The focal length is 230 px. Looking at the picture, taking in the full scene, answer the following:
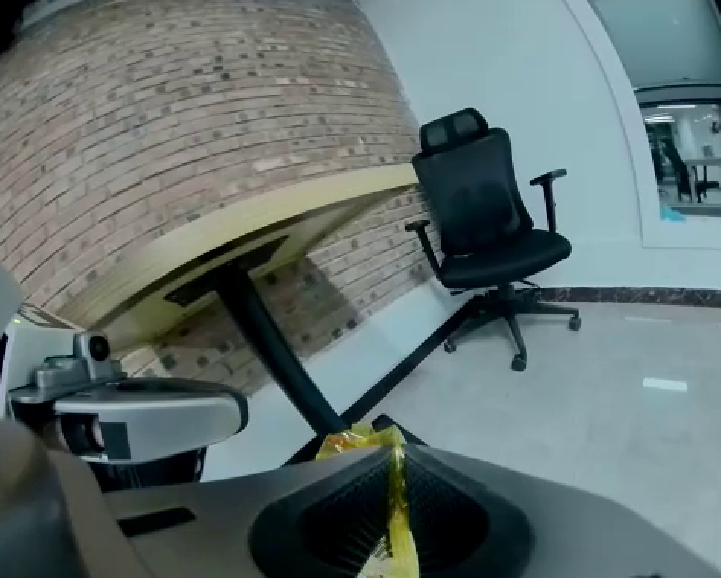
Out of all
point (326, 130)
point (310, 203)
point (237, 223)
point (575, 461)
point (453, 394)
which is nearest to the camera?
point (237, 223)

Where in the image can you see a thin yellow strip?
[395,513]

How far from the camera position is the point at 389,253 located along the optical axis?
3.741ft

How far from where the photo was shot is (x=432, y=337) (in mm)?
1174

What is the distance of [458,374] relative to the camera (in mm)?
899

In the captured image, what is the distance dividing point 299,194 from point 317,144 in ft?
2.911

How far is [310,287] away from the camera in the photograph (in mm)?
913

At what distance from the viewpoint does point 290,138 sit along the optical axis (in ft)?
2.963

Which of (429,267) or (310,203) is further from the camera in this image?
(429,267)

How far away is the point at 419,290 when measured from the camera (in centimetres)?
121.4

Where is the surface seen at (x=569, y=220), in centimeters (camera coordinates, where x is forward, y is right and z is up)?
(87.4, 101.5, 39.7)

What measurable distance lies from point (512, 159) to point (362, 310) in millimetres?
1108

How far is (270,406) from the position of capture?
0.758 meters

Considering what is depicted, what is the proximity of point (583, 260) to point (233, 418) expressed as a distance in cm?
143.9

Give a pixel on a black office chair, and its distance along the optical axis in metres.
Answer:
(493, 231), 1.069 metres

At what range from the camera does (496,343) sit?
96.1 centimetres

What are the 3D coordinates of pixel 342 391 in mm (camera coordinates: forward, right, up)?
(899, -85, -419)

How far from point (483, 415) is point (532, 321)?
64.7 centimetres

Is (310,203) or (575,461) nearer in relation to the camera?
(310,203)
